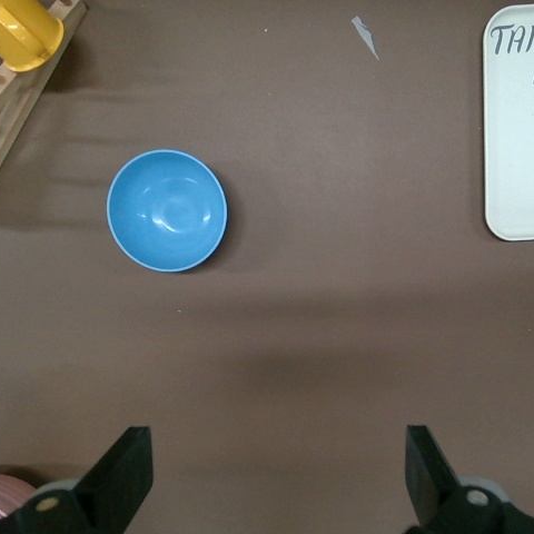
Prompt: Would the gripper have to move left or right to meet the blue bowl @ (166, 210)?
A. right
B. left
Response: B.

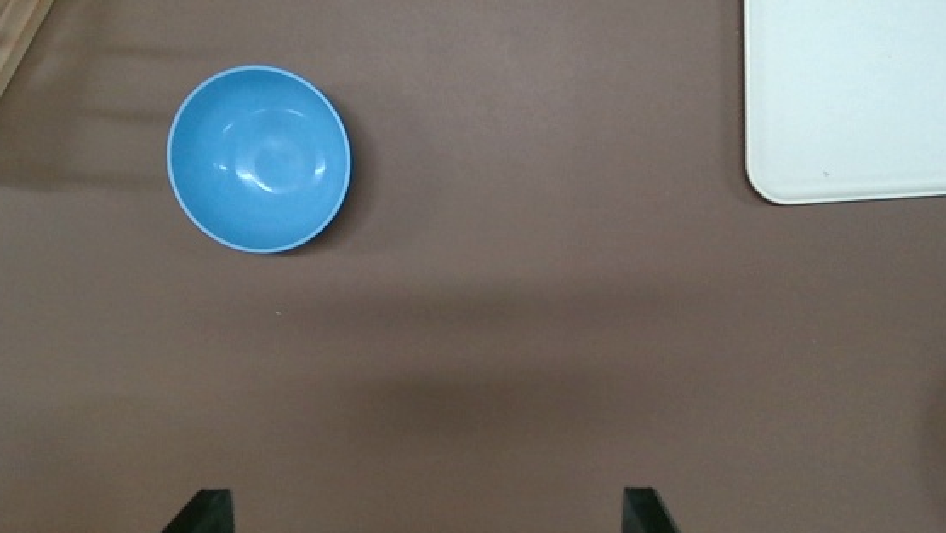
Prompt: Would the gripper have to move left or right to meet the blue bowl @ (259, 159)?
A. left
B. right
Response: A.

